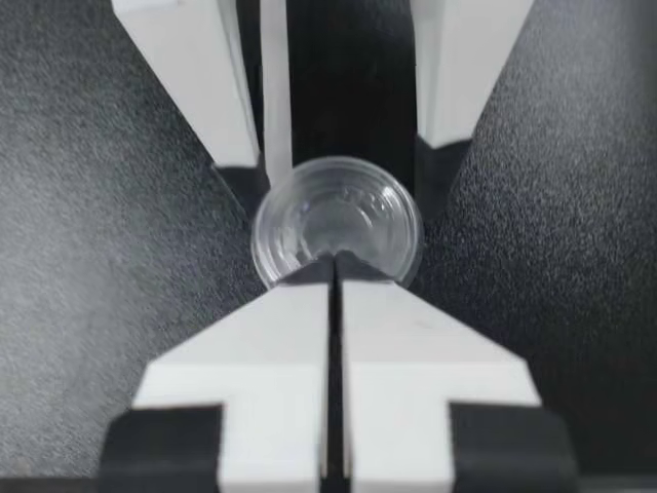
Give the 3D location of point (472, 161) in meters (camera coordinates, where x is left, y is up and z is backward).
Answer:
(-0.048, 0.030, -0.211)

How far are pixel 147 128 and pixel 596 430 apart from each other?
0.17 meters

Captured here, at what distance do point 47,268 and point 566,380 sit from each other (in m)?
0.16

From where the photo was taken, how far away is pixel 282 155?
212mm

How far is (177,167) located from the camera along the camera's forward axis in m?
0.21

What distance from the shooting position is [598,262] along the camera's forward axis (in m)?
0.20

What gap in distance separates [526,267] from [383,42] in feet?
0.29

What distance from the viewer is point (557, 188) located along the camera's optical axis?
208mm

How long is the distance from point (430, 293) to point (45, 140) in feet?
0.45

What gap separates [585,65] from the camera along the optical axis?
21.8 cm

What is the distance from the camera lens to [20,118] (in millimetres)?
218

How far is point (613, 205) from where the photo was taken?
206 mm

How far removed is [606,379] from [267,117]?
0.435ft

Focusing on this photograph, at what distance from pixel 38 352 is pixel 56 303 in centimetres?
1.6

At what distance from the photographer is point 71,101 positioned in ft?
0.72

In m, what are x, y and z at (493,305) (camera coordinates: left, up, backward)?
(-0.051, -0.015, -0.199)

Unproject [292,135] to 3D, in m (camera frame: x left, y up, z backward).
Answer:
(0.011, 0.039, -0.213)

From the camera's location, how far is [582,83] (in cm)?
21.7
